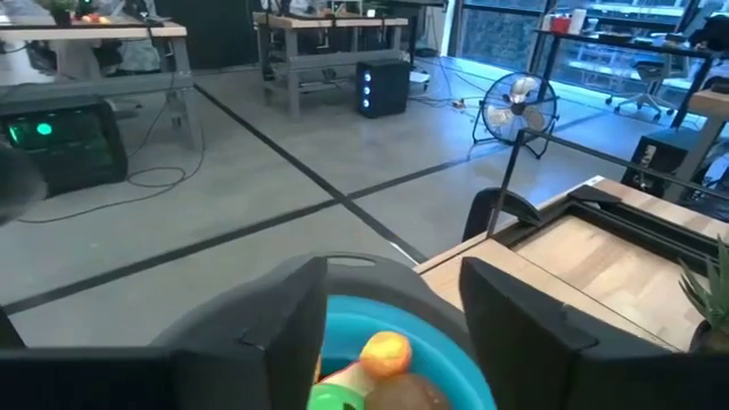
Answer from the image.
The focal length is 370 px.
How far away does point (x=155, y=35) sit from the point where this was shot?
2.22 m
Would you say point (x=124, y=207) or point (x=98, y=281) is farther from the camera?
point (x=124, y=207)
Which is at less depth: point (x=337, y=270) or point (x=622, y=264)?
point (x=337, y=270)
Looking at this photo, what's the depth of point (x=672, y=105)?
3.39 m
